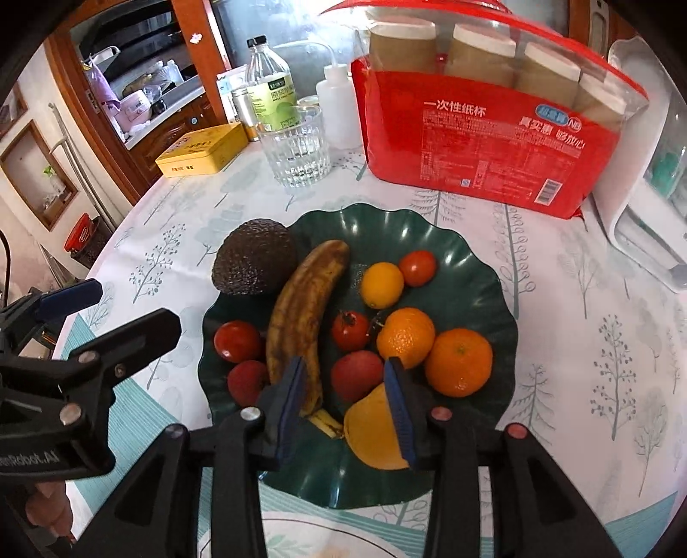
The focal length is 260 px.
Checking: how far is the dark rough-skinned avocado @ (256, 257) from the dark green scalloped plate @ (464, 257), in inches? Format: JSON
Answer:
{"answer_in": 6.5}
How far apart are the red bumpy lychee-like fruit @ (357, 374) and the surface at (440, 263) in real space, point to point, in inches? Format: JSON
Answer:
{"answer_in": 4.7}
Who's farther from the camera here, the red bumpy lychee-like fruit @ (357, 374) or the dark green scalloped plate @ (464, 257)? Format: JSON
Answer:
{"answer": "dark green scalloped plate"}
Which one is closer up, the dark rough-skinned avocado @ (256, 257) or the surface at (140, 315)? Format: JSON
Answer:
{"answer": "dark rough-skinned avocado @ (256, 257)"}
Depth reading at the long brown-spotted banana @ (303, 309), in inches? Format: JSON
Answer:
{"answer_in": 7.0}
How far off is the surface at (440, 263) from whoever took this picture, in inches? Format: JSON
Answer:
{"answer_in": 8.3}
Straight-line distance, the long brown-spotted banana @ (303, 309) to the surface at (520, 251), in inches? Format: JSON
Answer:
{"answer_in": 8.6}
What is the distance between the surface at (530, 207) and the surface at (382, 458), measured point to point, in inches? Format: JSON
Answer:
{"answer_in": 11.9}
